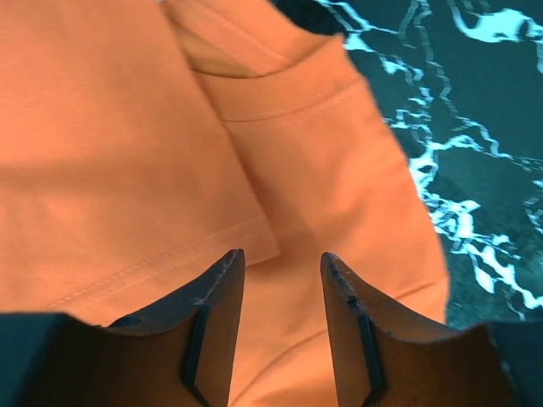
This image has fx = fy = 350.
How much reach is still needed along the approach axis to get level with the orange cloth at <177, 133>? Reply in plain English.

It's 1.9 inches.

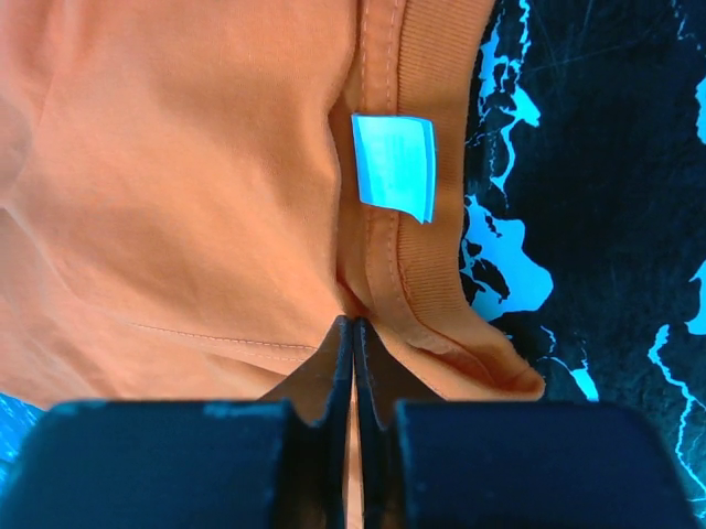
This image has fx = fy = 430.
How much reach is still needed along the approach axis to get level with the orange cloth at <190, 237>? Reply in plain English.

It's 1.3 inches.

